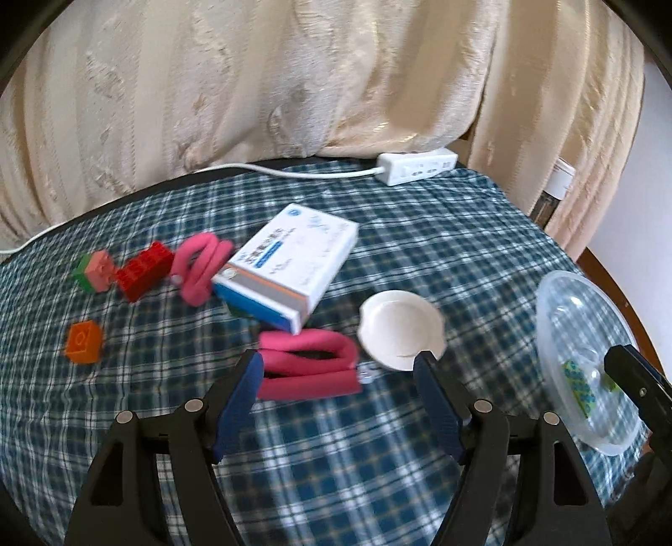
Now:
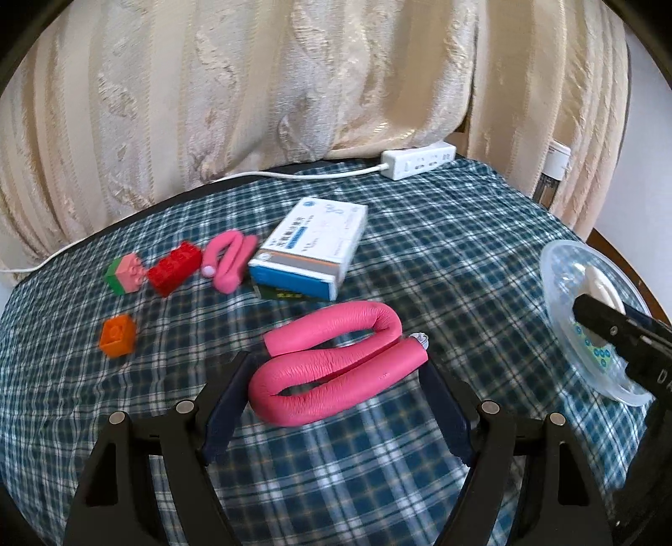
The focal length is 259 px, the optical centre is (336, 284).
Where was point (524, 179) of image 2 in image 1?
[525, 196]
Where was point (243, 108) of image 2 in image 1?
[234, 95]
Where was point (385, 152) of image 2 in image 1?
[382, 155]
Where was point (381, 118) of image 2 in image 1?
[382, 117]
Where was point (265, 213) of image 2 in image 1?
[245, 213]
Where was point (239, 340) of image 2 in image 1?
[204, 362]
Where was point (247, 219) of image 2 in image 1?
[226, 218]
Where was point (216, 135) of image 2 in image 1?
[204, 122]
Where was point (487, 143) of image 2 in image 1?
[490, 153]
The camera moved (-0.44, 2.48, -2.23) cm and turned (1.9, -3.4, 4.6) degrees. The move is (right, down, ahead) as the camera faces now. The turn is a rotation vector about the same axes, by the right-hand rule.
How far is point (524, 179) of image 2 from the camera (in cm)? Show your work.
Same point in image 1: (525, 196)
Lens distortion: too large to triangulate
Estimated depth ≈ 45.8 cm
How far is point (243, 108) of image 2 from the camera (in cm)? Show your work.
Same point in image 1: (234, 95)
Lens distortion: too large to triangulate
Estimated depth ≈ 30.5 cm
